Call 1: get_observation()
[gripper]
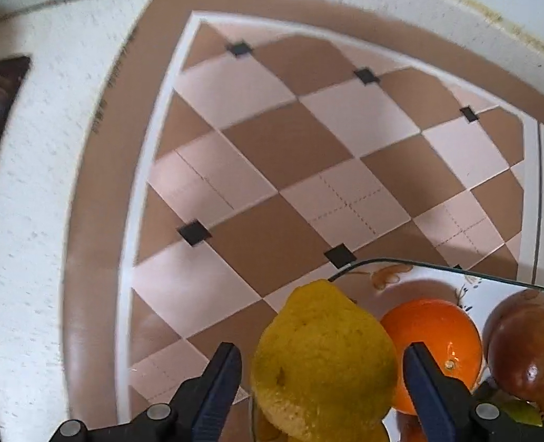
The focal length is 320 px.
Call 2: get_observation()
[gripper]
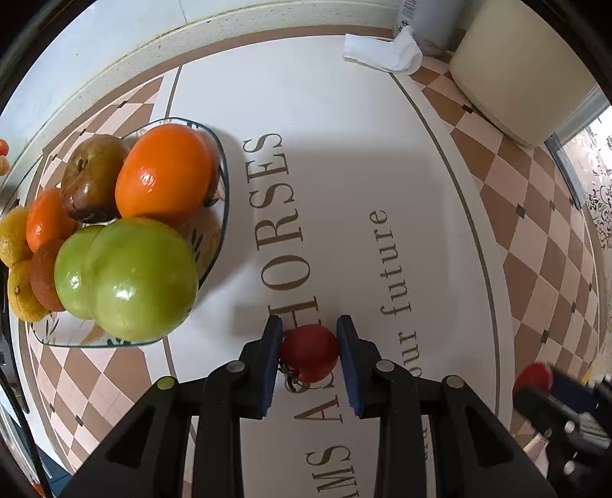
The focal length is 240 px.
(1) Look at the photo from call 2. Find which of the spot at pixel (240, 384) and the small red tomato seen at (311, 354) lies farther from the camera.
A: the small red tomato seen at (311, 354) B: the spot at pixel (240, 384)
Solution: A
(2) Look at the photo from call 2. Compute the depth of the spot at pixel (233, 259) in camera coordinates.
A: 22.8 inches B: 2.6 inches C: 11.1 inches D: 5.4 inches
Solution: D
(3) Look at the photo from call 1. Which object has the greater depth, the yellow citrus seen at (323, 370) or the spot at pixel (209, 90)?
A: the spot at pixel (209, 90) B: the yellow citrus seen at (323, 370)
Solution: A
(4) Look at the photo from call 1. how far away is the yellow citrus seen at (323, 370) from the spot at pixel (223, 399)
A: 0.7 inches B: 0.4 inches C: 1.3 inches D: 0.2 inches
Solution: C
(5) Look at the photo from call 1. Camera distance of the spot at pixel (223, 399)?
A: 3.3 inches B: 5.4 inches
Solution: A
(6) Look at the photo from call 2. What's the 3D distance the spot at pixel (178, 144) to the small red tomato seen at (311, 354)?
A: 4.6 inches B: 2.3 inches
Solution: A
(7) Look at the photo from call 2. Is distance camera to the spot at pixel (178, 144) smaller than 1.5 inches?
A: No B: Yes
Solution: A
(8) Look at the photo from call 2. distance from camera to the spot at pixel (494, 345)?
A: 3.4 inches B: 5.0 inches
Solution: B
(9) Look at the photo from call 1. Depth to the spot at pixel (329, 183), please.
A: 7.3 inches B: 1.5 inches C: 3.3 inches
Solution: A
